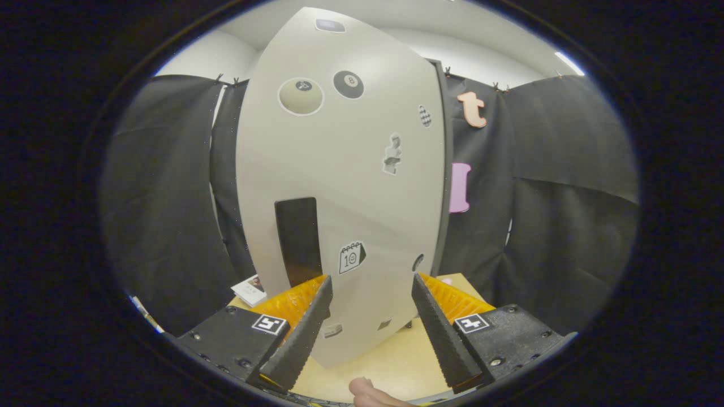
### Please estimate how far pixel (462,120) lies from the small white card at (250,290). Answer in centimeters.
The distance is about 140.2 cm.

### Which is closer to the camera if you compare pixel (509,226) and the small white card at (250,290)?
That's the small white card at (250,290).

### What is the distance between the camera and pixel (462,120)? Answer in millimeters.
It's about 822 mm away.

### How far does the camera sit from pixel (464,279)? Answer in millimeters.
I'd estimate 873 mm.

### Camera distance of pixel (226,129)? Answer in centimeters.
The camera is 76.0 cm from pixel (226,129).

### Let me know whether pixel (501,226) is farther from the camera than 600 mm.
yes

